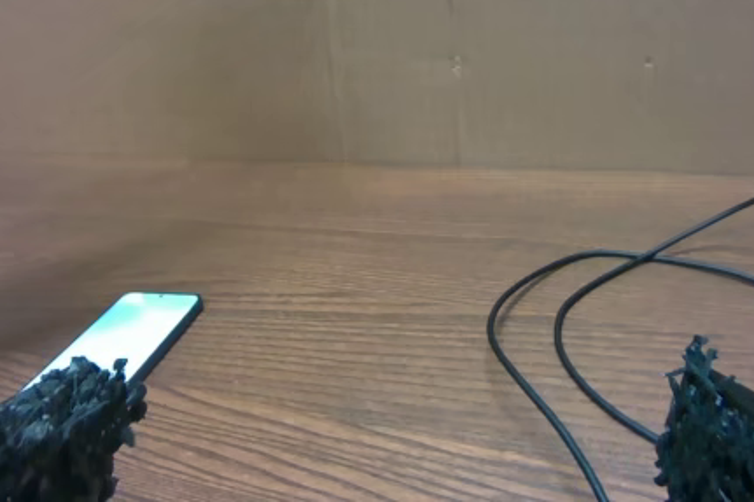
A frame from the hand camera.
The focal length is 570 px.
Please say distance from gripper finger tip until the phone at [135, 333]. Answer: 38.6 cm in a straight line.
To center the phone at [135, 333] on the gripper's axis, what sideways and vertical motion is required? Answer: Move 19.8 cm left and 20.2 cm down.
